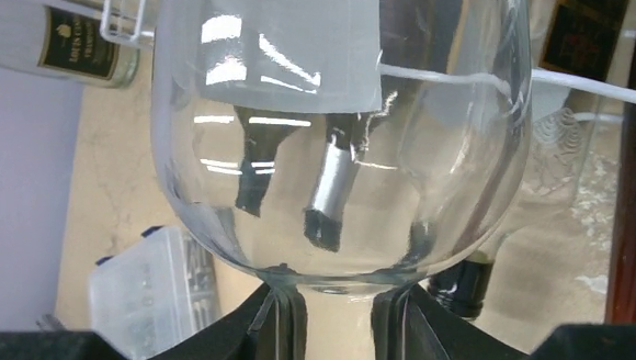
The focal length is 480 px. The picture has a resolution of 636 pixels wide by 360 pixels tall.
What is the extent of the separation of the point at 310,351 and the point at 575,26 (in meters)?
0.295

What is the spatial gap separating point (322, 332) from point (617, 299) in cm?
22.6

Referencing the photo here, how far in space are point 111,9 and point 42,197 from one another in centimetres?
55.5

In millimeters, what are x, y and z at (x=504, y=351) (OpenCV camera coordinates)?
(31, 29, 78)

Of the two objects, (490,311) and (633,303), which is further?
(490,311)

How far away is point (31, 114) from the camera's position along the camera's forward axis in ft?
2.421

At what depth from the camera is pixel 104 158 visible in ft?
2.233

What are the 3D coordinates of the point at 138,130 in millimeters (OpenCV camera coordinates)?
(-224, -63, 610)

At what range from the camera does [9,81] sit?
28.01 inches

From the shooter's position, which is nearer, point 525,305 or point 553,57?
point 553,57

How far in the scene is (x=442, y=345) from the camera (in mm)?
82

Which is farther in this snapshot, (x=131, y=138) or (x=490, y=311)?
(x=131, y=138)

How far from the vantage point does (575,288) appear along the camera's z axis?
24.1cm

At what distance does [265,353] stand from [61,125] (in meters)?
0.784

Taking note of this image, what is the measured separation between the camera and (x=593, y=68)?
19.7 cm

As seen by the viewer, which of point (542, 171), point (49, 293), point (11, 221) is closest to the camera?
point (542, 171)

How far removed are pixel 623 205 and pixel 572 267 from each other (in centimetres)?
6.7

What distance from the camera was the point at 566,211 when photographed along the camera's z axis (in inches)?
9.68

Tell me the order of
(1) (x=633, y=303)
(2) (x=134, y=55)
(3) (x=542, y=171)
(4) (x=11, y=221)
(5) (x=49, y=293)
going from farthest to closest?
(5) (x=49, y=293) > (4) (x=11, y=221) > (2) (x=134, y=55) > (3) (x=542, y=171) > (1) (x=633, y=303)

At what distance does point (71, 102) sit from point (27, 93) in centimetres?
6.0

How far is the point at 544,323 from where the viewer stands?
9.87 inches

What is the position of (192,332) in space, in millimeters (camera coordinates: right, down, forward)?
(-112, 136, 438)

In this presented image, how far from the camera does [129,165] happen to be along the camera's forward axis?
2.039ft
